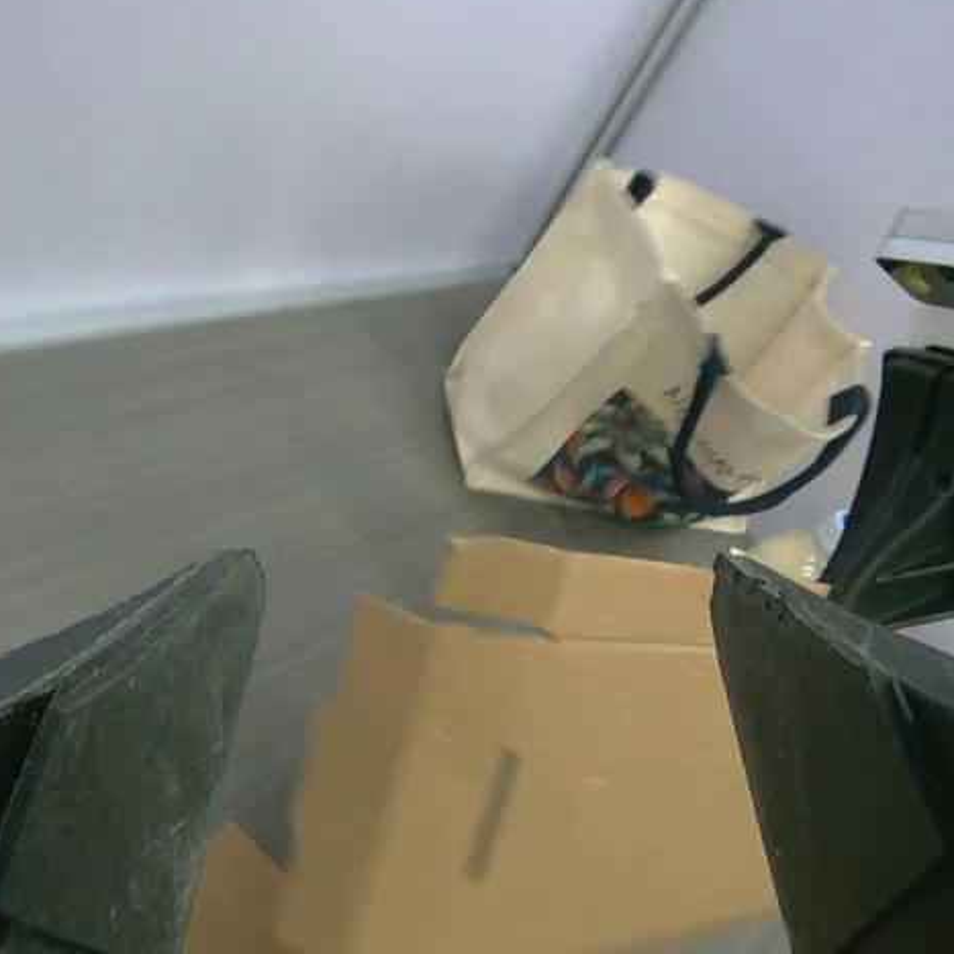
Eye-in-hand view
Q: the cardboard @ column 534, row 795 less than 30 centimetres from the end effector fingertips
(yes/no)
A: yes
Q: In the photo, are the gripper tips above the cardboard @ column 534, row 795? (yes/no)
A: yes
